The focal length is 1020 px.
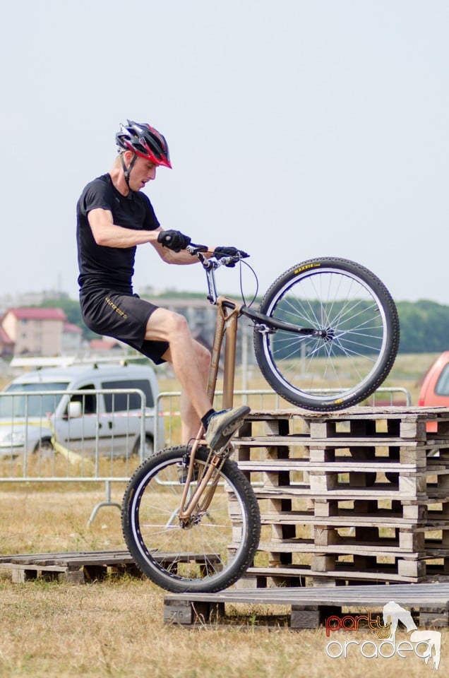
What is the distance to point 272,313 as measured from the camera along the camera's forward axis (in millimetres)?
6281

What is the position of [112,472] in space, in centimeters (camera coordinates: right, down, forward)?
(-142, 170, 1295)

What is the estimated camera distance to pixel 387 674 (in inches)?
175

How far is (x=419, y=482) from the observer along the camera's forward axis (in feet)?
22.1

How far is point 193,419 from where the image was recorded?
6223mm

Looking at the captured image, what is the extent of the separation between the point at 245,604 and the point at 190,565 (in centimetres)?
284

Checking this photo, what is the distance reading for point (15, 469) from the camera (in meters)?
14.6

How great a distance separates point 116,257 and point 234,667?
2672 millimetres

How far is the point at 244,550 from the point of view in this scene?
5770 millimetres

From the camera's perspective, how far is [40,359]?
72.1ft

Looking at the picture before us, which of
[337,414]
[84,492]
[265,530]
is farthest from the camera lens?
[84,492]

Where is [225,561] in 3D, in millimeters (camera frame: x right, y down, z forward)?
(9, 1962, 8992)

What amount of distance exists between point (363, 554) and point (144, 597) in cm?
172

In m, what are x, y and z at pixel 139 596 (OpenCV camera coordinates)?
(-0.64, 1.92, 7.62)

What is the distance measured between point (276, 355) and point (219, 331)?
0.54 metres

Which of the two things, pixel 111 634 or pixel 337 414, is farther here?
pixel 337 414

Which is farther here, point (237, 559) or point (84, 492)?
point (84, 492)

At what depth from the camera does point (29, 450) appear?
16.2 m

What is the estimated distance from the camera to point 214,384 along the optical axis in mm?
6156

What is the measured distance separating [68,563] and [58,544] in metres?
2.34

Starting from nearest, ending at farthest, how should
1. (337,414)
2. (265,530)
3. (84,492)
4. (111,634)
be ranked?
(111,634), (337,414), (265,530), (84,492)

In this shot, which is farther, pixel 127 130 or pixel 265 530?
pixel 265 530

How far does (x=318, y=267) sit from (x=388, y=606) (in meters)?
2.03
